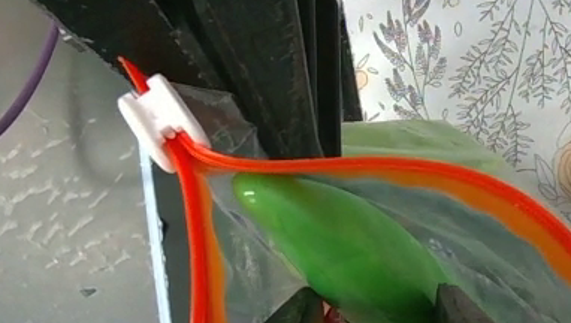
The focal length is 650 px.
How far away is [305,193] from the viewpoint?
127 millimetres

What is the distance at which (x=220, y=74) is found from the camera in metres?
0.14

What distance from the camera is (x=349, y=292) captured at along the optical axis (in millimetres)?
134

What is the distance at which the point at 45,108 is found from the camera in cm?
46.4

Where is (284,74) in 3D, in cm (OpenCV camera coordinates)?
(0.0, -1.7, 13.3)

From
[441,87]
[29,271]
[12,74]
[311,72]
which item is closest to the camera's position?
[311,72]

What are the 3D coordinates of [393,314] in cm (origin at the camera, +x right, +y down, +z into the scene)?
(2.4, 3.4, 13.8)

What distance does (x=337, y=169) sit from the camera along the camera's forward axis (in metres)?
0.13

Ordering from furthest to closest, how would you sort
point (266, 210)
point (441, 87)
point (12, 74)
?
point (12, 74) → point (441, 87) → point (266, 210)

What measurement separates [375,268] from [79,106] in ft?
1.17

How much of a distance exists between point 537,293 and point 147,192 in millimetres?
302

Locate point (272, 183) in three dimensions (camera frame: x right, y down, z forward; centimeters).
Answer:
(-0.2, 0.4, 12.4)

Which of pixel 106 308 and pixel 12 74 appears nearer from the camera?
pixel 106 308

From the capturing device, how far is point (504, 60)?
13.06 inches

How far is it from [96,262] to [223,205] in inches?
12.35

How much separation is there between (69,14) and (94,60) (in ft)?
1.13

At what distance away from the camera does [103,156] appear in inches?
17.05

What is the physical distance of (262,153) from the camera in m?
0.14

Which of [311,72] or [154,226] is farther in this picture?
[154,226]

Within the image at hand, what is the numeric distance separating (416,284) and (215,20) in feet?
0.22

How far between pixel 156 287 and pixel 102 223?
0.191ft

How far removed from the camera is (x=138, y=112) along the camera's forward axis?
0.12 m
